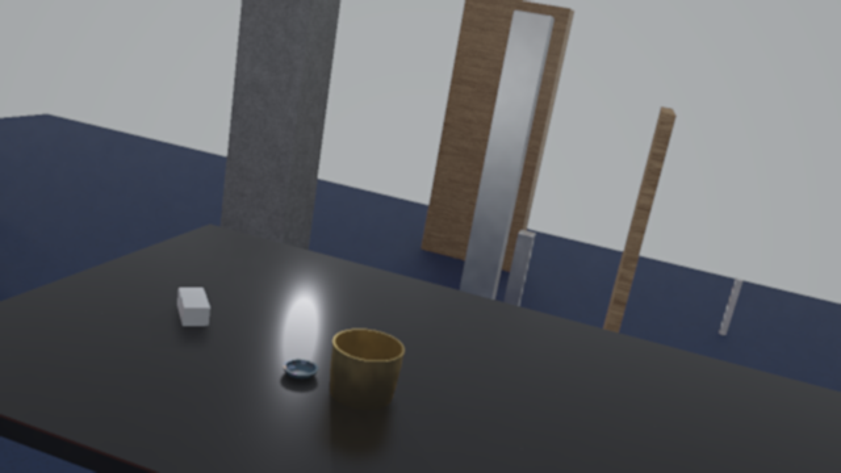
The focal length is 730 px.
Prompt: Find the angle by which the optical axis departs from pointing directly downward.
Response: 74°

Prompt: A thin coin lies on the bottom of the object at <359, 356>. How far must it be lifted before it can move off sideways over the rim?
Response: 7.3 centimeters

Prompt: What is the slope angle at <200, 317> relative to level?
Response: 90°

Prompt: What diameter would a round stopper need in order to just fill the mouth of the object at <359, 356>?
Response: 9.5 centimeters

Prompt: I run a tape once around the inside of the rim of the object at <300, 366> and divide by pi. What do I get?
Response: 4.3 centimeters

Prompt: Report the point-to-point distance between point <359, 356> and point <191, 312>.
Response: 28.1 centimeters

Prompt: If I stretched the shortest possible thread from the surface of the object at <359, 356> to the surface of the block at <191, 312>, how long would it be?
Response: 24.0 centimeters

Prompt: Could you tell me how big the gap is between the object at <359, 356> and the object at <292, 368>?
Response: 2.5 centimeters

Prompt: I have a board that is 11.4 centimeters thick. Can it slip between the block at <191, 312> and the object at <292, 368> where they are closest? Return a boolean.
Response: true

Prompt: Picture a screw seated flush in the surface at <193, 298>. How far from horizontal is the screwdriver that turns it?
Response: 90°

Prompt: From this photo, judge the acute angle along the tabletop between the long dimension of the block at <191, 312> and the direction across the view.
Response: 67°

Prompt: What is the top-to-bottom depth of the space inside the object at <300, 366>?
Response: 0.8 centimeters

